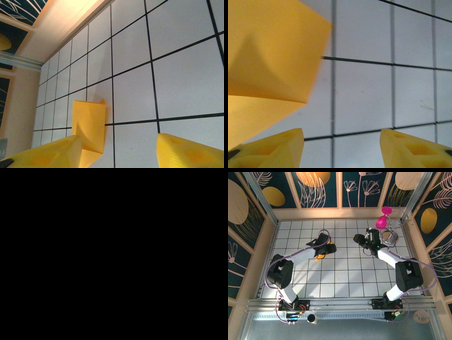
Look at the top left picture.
The z-distance from the camera to the plane at x=89, y=125 is 33.0 centimeters.
The range from the camera to the point at x=50, y=24 is 52.0 centimeters.
The point at x=27, y=47 and the plane at x=89, y=125 are 50.8 centimeters apart.
The depth gap between the point at x=170, y=53 and the farther point at x=27, y=47 is 41.1 centimeters.
